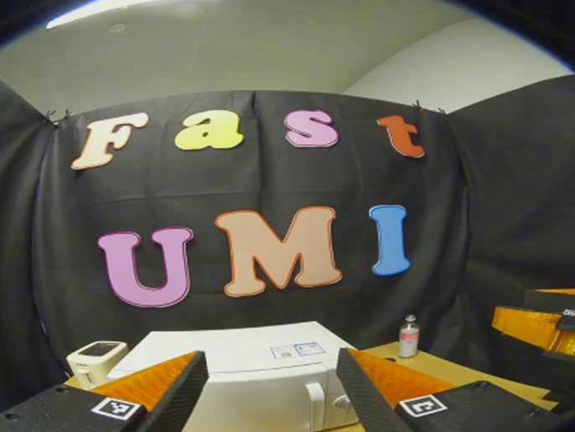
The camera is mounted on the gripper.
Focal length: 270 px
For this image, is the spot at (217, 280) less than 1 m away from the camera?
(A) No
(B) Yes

(B)

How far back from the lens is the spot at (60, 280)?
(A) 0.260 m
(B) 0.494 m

(B)

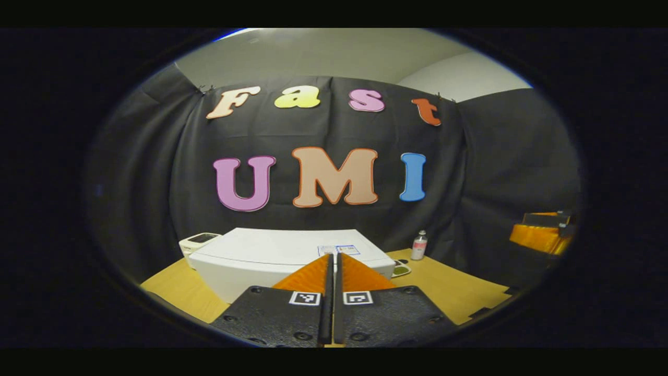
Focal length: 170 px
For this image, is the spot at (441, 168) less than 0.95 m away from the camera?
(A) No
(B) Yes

(B)

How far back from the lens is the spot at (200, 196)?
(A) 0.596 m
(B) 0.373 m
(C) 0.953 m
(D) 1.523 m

(A)

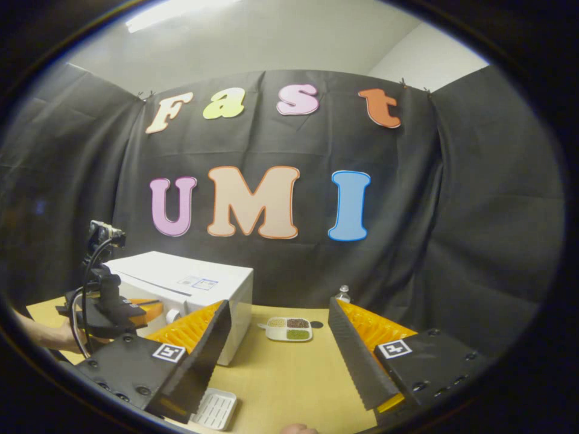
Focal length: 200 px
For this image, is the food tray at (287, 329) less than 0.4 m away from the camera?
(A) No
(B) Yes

(A)

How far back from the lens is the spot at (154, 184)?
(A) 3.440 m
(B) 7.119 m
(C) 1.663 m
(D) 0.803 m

(D)

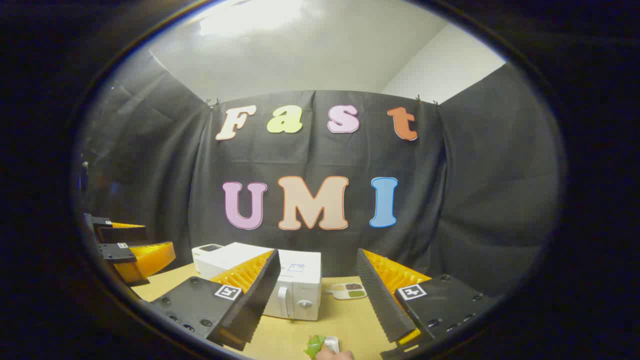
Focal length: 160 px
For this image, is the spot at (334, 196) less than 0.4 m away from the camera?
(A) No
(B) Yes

(A)

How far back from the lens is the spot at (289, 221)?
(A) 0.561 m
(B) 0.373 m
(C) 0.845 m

(C)

